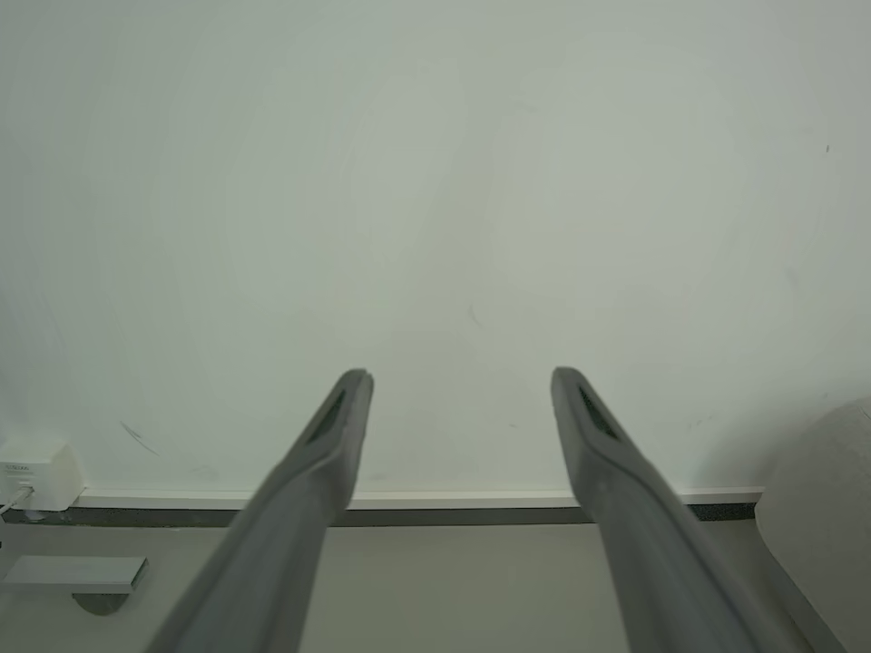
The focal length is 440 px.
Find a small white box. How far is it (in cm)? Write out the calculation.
Location: (37, 472)
Endpoints: (34, 436), (36, 511)
Apparent size = sqrt((36 - 34)^2 + (511 - 436)^2) = 75 px
True size: about 10.8 cm
Distance = focal length * true size / apparent size = 440 * 10.8 / 75 = 63.4 cm
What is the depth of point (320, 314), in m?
0.555
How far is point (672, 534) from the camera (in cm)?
6.5
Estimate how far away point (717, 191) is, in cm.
51.7
